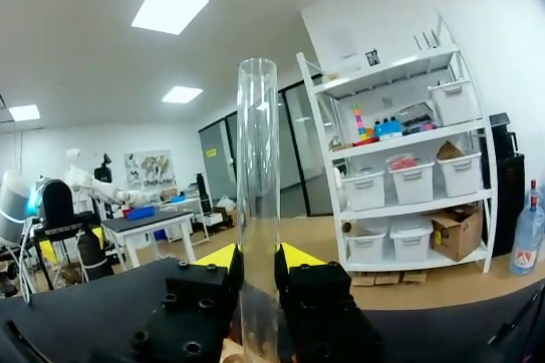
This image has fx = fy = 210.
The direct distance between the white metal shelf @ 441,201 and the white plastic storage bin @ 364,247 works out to 0.61 m.
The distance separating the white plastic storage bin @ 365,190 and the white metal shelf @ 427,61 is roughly 0.99 m.
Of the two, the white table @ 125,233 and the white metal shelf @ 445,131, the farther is the white table.
